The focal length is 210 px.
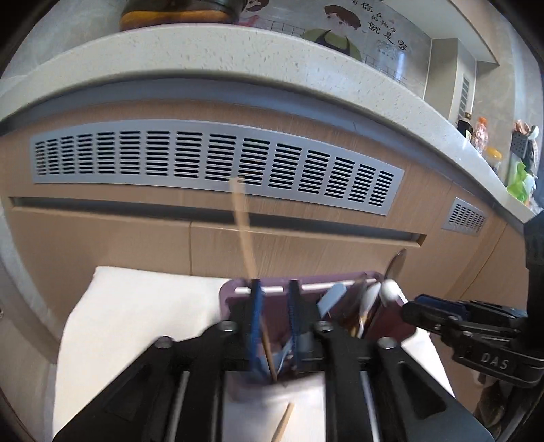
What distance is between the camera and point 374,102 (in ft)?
0.60

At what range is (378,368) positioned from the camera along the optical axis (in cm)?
5.4

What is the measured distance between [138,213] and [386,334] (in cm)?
34.9

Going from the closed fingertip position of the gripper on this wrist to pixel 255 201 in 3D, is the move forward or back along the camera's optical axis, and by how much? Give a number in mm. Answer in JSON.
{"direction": "forward", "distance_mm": 124}

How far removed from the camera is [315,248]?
0.31m

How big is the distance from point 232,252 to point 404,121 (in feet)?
0.96

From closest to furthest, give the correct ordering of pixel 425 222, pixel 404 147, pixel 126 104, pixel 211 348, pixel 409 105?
1. pixel 211 348
2. pixel 126 104
3. pixel 409 105
4. pixel 404 147
5. pixel 425 222

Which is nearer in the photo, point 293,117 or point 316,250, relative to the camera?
point 293,117

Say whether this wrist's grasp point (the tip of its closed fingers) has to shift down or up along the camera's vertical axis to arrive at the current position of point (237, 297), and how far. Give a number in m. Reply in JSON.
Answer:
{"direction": "down", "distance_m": 0.020}

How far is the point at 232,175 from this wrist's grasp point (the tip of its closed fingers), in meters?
0.15

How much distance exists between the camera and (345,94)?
17.6cm

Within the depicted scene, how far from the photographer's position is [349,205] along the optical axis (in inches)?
11.02

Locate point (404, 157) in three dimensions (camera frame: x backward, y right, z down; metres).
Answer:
(-0.251, 0.194, -0.107)

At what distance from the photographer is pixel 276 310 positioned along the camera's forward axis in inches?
7.31

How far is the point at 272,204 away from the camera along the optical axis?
26.0 centimetres

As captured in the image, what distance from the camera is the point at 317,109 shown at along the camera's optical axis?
0.20 m

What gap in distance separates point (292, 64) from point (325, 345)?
0.718 ft

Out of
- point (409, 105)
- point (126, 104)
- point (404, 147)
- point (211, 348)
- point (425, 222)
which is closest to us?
point (211, 348)

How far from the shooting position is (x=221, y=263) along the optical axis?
300 mm

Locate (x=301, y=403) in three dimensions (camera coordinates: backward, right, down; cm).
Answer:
(-17.0, 3.1, 19.1)

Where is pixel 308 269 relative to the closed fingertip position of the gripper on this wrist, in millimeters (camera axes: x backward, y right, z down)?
(-203, 57, 30)

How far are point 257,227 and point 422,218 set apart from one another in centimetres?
30.7

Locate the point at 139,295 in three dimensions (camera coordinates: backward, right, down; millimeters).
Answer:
(-239, -187, 92)

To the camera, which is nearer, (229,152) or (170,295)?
(229,152)

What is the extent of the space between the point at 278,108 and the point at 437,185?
0.31 metres

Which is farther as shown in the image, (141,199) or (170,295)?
(170,295)

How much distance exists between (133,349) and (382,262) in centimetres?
42.5
